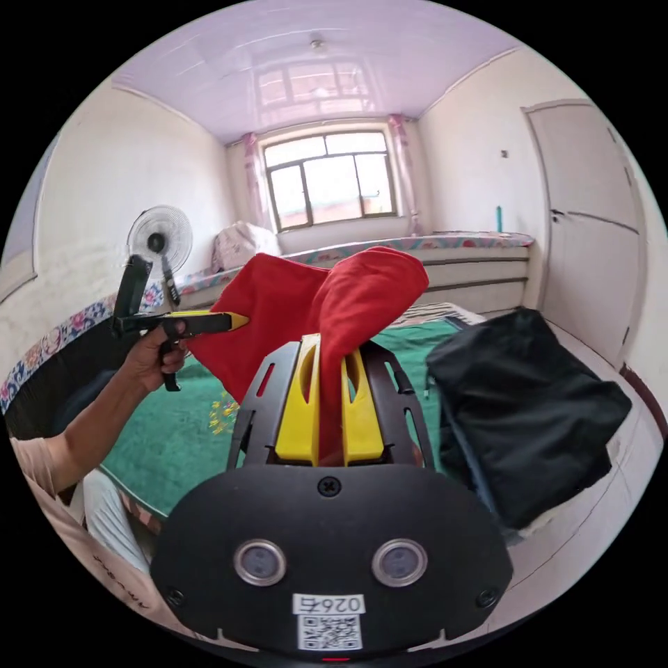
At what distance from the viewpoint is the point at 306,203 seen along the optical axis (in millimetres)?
3257

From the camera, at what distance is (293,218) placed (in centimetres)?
338.4

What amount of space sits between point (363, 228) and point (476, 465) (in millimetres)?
3874

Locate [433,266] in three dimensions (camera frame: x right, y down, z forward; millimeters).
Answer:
(877, -657, 1568)

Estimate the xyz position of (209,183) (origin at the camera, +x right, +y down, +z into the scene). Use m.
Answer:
(-1.992, -2.482, 2.132)

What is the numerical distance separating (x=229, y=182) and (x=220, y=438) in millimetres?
4256

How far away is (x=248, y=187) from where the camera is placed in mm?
2789

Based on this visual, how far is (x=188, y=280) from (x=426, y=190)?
4087 millimetres

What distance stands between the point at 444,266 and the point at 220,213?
3364 mm

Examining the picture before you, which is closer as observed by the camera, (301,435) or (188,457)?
(301,435)

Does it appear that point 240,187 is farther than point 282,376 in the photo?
Yes

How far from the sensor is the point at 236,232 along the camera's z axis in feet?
7.838

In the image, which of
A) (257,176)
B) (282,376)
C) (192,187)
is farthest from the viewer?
(257,176)

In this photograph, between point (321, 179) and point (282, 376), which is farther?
point (321, 179)

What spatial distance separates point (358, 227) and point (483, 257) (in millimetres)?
2462

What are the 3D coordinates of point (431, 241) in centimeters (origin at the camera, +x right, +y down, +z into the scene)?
(83.0, -85.8, 146.5)

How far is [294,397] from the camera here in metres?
0.080

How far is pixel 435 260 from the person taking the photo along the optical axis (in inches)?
60.75

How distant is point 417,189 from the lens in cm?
277.8

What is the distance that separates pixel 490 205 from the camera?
167.3cm

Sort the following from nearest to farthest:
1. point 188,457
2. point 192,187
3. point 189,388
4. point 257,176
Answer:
1. point 188,457
2. point 189,388
3. point 192,187
4. point 257,176

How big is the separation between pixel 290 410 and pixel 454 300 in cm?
201.4

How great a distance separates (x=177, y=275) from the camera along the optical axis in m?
1.732
